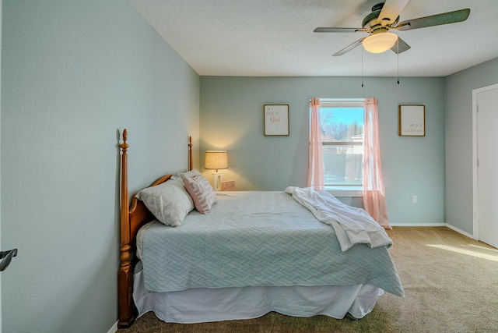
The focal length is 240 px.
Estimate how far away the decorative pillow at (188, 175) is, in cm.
277.8
